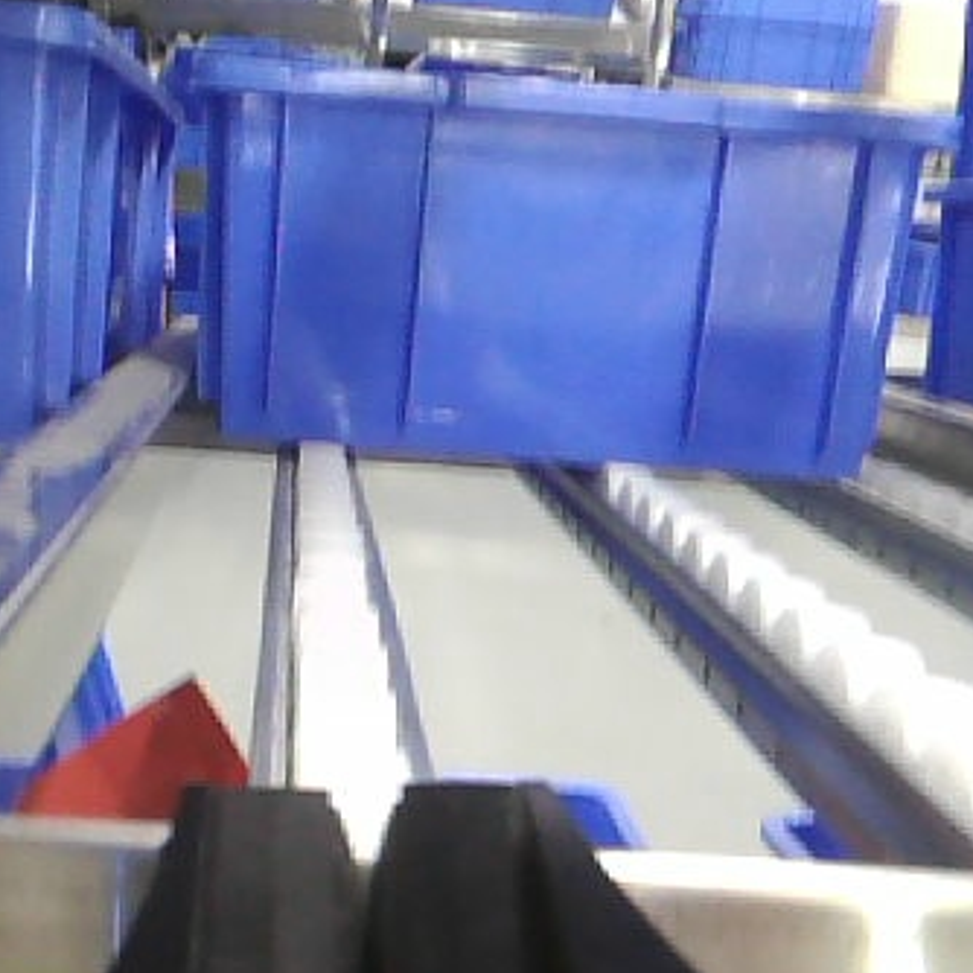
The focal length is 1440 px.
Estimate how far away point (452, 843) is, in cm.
10.6
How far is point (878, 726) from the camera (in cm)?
35.8
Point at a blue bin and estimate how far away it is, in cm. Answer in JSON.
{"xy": [62, 117], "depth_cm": 58.5}
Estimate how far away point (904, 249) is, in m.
0.701
